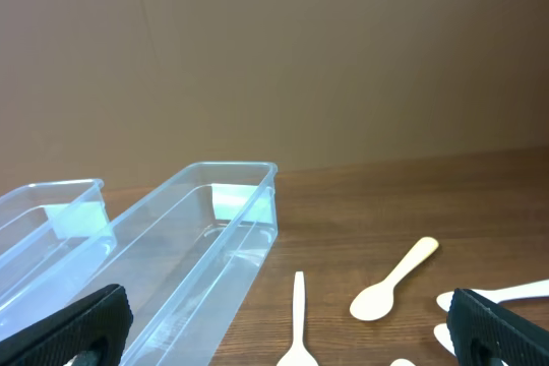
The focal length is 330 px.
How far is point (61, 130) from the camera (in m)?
0.59
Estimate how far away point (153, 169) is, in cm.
62.5
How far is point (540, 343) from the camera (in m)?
0.06
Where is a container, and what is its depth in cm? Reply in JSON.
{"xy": [186, 243], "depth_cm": 43.4}
